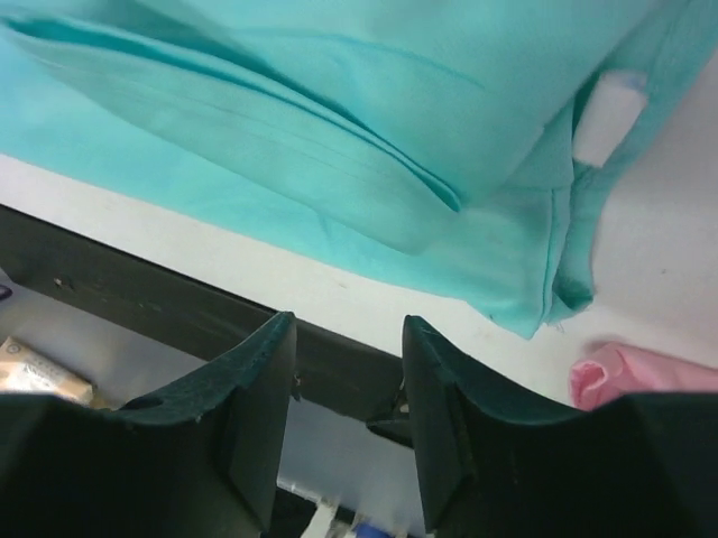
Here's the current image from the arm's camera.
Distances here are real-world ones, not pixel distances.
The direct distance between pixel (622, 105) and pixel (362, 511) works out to 73 cm.
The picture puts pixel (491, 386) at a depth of 8 cm.
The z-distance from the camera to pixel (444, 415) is 9 cm.
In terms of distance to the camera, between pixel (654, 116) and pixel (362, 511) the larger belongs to pixel (362, 511).
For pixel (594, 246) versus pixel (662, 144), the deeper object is pixel (594, 246).
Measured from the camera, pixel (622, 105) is 14 cm away.
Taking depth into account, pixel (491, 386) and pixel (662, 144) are 11 cm apart.
